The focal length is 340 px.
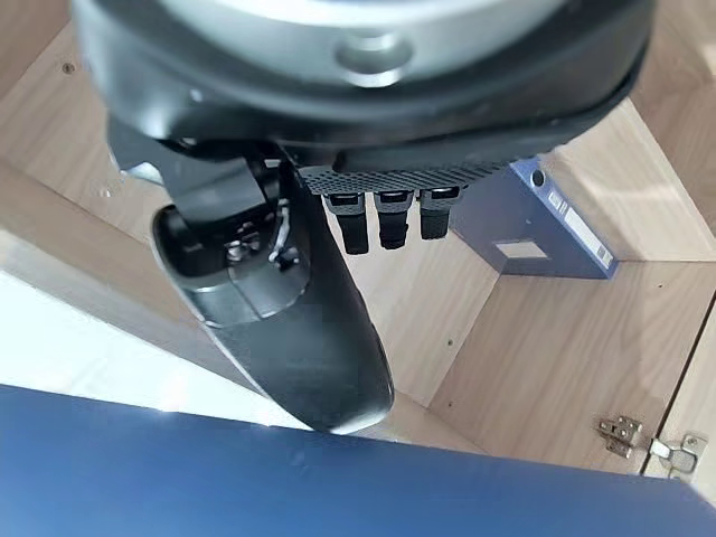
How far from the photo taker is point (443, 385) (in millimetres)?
640

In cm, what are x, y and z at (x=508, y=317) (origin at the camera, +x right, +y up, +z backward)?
(27.4, -6.6, -61.2)

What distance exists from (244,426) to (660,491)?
0.141 metres

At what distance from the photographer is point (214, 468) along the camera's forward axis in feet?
0.289

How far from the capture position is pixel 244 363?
7.1cm

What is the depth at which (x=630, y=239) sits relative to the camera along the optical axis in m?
0.468

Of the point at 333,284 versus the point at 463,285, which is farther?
the point at 463,285

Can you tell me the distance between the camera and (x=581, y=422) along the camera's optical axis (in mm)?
440

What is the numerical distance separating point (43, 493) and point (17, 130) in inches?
20.33

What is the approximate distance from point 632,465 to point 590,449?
4.5cm

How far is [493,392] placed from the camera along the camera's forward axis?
0.555 meters

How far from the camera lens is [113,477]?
8.1 centimetres

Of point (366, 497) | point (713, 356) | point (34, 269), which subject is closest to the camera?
point (366, 497)

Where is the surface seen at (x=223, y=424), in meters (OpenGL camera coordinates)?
(-0.040, -0.044, -0.102)

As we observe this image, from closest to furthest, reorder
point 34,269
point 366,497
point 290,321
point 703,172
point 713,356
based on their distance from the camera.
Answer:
point 290,321
point 366,497
point 34,269
point 713,356
point 703,172

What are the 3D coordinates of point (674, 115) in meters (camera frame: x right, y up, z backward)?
(0.526, 0.273, -0.555)

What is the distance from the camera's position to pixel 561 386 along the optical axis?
48.3 centimetres

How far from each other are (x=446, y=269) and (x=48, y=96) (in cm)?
62.7

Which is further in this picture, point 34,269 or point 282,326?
point 34,269

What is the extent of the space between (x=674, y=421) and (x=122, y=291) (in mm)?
534

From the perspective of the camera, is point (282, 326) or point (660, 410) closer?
point (282, 326)

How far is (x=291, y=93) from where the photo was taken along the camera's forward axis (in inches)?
1.74

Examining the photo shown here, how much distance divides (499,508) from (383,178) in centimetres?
9.5
